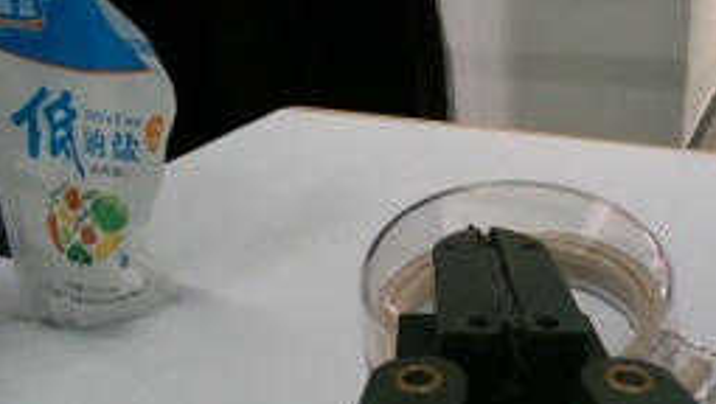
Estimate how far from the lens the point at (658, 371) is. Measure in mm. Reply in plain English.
The distance from the camera to the point at (658, 371) is 68 millimeters.
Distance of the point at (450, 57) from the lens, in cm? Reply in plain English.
In this image, the depth of the point at (450, 57) is roughly 186.4 centimeters.
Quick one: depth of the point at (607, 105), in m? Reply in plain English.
The depth of the point at (607, 105) is 1.700 meters.
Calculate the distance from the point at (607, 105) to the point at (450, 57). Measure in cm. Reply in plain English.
The 3D distance between the point at (607, 105) and the point at (450, 57) comes to 48.9 centimeters.
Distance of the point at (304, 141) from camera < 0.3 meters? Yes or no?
No
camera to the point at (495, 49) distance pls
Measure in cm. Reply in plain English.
The depth of the point at (495, 49) is 178.1 centimeters.
